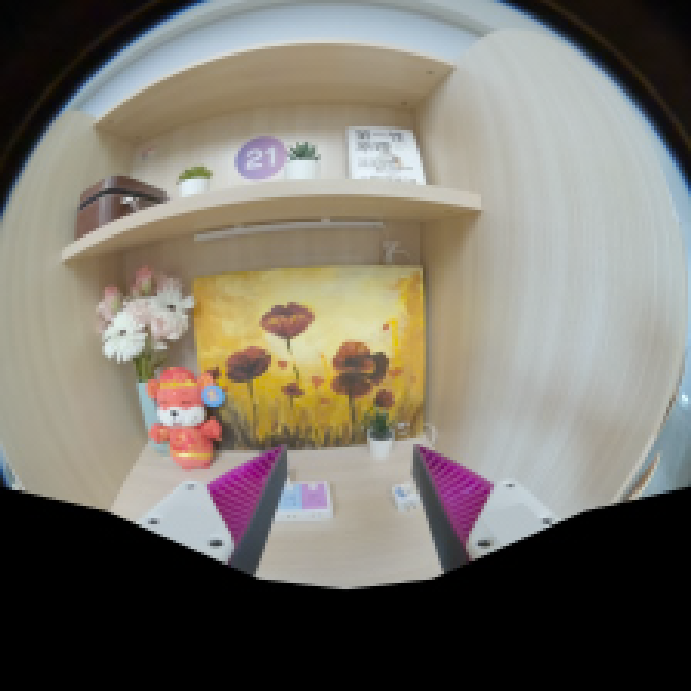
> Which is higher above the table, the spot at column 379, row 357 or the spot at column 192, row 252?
the spot at column 192, row 252
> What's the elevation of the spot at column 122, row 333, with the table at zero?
32.6 centimetres
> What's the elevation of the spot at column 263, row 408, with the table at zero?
11.5 centimetres
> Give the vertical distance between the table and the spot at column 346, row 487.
0.0 centimetres
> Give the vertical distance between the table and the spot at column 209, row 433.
9.0 centimetres
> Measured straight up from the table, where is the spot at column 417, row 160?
63.8 centimetres
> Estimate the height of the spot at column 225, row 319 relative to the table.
30.8 centimetres
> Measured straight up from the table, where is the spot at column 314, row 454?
0.0 centimetres
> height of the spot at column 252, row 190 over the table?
51.7 centimetres
